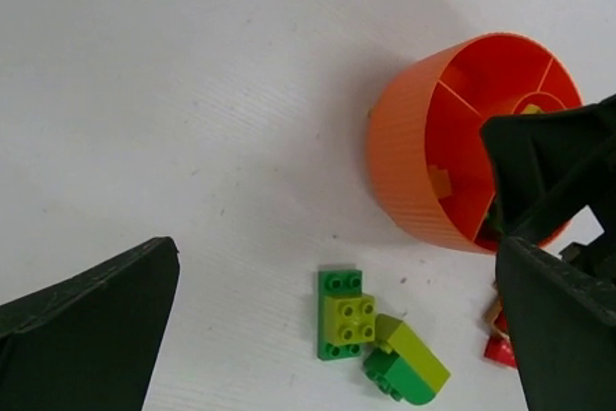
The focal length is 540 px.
### Does the green brick at <345, 312> come in narrower than 8 cm? Write 1 for yes and 0 for no.
1

### the spot where the lime-on-green brick at <394, 375> is: what camera-relative move (left/right, up/down, forward/back) gets the green brick at <345, 312> there? In centimetres, please. A rough figure will do.
Right: 4 cm / down: 5 cm / forward: 2 cm

### With the gripper camera view in mind, would the lime-on-green brick at <394, 375> be narrower than 4 cm? Write 1 for yes and 0 for no.
1

